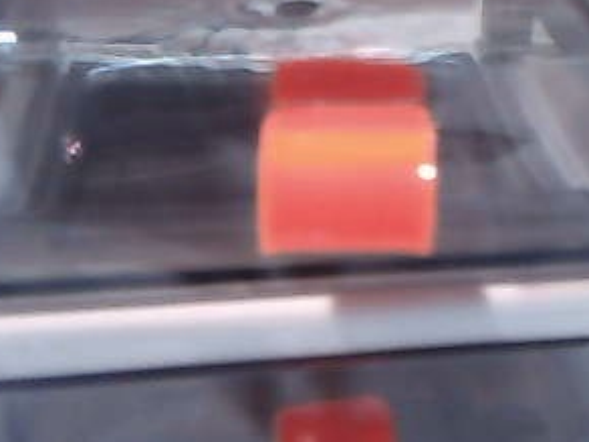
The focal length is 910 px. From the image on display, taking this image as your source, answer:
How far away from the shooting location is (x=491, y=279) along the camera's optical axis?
0.10m

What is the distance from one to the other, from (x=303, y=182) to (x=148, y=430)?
0.170ft

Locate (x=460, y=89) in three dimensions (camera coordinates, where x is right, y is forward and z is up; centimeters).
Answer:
(1.7, 9.2, 1.3)

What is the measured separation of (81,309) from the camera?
99 mm

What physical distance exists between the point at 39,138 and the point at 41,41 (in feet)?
0.03

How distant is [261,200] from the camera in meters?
0.08

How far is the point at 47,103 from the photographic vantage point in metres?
0.09

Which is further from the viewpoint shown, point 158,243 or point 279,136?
point 158,243

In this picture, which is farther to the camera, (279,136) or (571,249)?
(571,249)

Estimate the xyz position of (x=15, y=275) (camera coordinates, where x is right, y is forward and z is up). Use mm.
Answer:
(-29, 100, -6)

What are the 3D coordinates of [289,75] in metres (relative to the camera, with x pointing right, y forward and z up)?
(0.000, 0.086, 0.014)

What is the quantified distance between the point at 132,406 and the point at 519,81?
5.9 centimetres

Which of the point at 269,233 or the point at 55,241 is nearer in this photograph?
the point at 269,233

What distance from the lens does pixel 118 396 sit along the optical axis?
0.364ft

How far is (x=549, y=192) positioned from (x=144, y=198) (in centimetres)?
4.4

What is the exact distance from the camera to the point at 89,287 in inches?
3.94

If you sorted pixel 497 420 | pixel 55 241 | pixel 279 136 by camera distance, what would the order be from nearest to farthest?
1. pixel 279 136
2. pixel 55 241
3. pixel 497 420

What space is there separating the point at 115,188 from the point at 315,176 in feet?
0.10

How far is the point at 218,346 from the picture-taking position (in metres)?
0.10

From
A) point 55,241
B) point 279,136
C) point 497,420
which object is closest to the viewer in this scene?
point 279,136

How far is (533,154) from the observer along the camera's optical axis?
9.6cm

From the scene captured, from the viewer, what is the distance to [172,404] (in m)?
0.11
